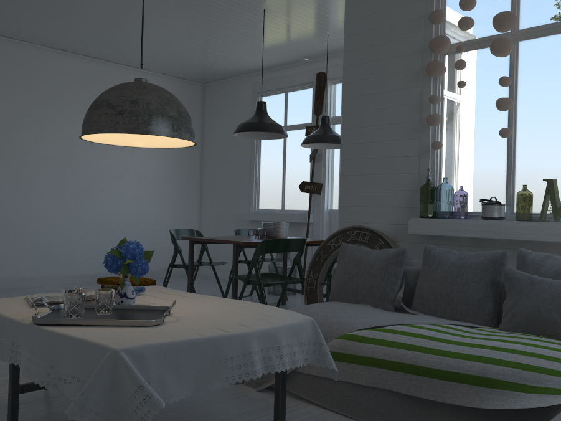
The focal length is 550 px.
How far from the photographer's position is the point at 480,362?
9.52ft

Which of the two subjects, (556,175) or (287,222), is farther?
(287,222)

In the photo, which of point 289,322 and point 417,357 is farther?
point 417,357

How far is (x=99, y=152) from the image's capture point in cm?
914

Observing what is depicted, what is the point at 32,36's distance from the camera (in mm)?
7968

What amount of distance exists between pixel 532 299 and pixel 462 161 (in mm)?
1475

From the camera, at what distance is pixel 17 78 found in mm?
8178

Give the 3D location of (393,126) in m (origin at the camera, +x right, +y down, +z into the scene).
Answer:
(1.00, -0.74, 4.89)

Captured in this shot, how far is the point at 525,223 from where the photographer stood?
393cm

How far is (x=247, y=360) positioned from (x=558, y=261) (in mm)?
2222

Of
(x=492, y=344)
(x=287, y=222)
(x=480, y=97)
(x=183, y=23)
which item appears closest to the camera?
(x=492, y=344)

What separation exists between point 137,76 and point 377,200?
6150 millimetres

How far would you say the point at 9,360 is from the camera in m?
2.56

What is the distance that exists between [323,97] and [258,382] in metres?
5.54

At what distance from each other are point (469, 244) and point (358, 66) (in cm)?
196

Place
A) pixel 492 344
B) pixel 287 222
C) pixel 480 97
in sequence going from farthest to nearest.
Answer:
1. pixel 287 222
2. pixel 480 97
3. pixel 492 344

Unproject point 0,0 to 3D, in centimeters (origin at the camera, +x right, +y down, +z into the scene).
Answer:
(-335, -251, 659)

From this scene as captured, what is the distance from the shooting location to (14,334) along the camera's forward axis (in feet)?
8.33

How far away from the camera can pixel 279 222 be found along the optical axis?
628 cm

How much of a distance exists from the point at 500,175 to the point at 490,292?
105cm

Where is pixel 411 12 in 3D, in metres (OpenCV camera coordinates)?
(1.14, -1.72, 4.79)

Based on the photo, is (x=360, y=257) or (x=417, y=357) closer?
(x=417, y=357)

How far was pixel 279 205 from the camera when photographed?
363 inches
